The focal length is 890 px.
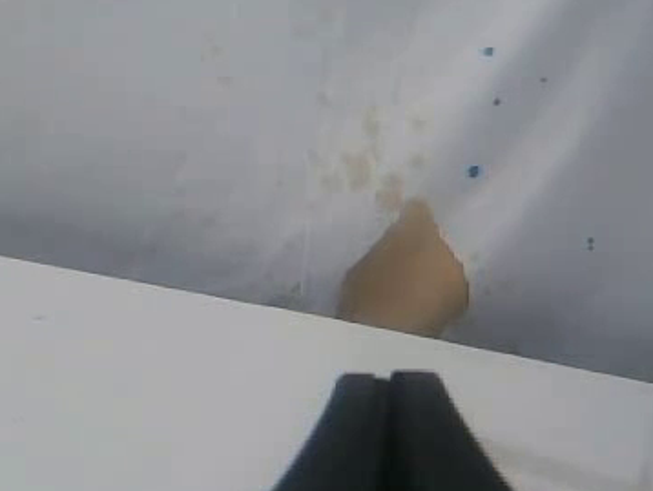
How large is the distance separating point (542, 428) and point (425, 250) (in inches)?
8.88

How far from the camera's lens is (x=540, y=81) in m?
0.77

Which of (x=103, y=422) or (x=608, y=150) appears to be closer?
(x=103, y=422)

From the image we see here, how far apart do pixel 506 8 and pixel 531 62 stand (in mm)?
52

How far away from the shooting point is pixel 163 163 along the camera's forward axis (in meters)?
0.83

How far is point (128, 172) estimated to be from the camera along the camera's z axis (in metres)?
0.83

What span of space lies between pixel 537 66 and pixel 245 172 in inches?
10.94

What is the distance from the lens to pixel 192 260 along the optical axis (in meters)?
0.85

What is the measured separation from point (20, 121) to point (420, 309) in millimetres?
405

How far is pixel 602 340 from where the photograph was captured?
0.83 m

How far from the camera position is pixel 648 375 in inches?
33.01

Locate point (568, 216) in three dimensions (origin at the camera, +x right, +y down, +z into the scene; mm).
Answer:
(218, -26, 801)

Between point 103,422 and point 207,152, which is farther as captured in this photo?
point 207,152

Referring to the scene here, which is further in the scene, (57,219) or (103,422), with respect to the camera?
(57,219)

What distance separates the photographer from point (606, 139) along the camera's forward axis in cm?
77.6

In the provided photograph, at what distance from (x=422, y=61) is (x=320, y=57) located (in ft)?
0.29

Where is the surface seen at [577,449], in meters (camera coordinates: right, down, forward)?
(0.174, 0.141, 0.628)

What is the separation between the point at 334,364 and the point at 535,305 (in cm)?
23.4

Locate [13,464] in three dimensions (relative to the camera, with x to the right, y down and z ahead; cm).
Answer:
(-17.2, 12.0, 51.9)

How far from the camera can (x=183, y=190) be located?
83.4 centimetres

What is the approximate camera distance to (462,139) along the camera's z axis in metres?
0.79
